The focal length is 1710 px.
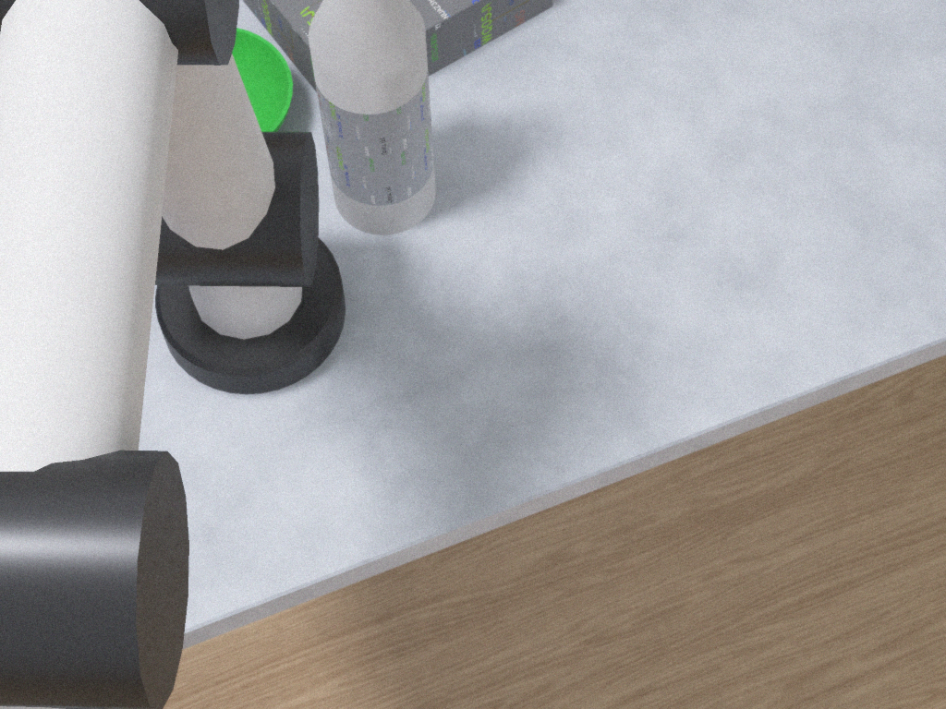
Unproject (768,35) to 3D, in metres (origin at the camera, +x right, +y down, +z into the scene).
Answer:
(0.231, -0.249, 1.335)

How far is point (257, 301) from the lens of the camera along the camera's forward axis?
44.75 inches

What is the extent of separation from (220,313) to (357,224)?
0.149m

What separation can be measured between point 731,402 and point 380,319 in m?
0.255

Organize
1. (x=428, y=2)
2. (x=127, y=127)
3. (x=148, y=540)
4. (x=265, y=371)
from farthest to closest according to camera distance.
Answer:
(x=428, y=2) > (x=265, y=371) > (x=127, y=127) > (x=148, y=540)

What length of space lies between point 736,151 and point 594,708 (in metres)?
0.846

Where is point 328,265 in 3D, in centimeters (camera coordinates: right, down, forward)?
(-10.2, -6.3, 120.3)

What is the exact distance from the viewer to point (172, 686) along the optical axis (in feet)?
2.235

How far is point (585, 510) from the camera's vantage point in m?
2.036

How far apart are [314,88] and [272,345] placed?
24.4 cm

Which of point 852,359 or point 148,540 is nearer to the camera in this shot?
point 148,540

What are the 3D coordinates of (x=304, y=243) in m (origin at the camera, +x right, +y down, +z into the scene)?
(-0.106, -0.070, 1.073)

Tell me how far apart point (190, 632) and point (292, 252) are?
0.263m

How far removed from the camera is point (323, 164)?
4.218 ft

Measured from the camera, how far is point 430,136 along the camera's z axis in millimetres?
1195

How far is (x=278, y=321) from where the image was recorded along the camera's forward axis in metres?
1.174

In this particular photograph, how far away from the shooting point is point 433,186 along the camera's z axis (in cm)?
125.3

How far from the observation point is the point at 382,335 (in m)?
1.216

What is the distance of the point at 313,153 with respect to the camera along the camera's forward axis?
1.116 metres

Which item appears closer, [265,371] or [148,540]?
[148,540]

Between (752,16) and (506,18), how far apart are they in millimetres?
195

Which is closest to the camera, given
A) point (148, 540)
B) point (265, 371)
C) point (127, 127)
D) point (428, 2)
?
point (148, 540)

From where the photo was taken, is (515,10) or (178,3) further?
(515,10)
